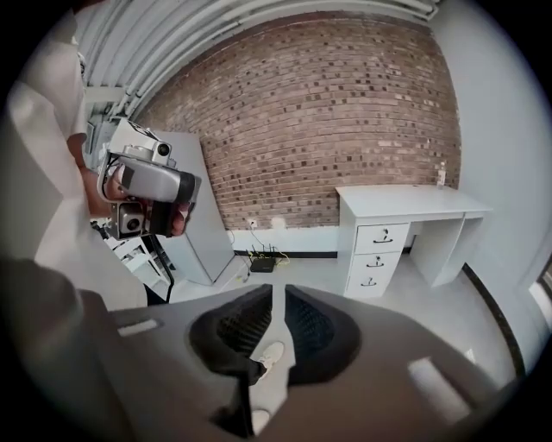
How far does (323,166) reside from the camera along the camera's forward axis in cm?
107.1

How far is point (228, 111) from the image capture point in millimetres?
1031

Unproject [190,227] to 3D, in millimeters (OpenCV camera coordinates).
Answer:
(-805, 72, 1084)

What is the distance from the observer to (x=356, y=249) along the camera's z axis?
2.296 feet

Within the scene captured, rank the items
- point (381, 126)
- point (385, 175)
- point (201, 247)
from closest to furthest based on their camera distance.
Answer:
point (381, 126) < point (385, 175) < point (201, 247)

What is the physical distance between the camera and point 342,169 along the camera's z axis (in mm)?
1038

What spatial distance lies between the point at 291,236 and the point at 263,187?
1.994 feet

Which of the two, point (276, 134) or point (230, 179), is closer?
point (276, 134)

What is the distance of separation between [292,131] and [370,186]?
827mm

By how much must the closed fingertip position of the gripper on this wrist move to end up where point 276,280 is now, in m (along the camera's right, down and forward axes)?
(0.003, 0.562, 1.153)

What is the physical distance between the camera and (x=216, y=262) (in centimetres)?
137.6

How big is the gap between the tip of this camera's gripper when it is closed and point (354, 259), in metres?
0.82

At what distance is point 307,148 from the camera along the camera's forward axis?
3.401 ft

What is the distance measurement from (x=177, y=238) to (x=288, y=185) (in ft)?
3.86

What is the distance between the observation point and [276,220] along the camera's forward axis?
4.678ft

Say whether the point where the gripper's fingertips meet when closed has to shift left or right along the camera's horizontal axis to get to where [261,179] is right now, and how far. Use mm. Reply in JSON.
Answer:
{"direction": "left", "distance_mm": 143}

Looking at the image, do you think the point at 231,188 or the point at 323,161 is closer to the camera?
the point at 323,161

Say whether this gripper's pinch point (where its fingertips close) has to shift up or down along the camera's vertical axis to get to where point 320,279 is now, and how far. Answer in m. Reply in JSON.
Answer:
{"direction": "down", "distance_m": 0.523}

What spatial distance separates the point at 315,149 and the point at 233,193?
0.96 m

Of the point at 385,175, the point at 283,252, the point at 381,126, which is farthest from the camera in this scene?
the point at 283,252

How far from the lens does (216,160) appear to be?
1.29 meters

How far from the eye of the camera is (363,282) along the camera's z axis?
80.8 cm

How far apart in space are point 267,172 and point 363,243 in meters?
1.00

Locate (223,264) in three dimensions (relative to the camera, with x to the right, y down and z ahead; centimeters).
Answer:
(-65.2, 55.2, 149.7)

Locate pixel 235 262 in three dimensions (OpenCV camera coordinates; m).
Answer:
(-0.533, 0.551, 1.616)

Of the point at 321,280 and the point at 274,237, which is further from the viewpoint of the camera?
the point at 274,237

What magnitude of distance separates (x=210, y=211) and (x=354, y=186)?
1476 millimetres
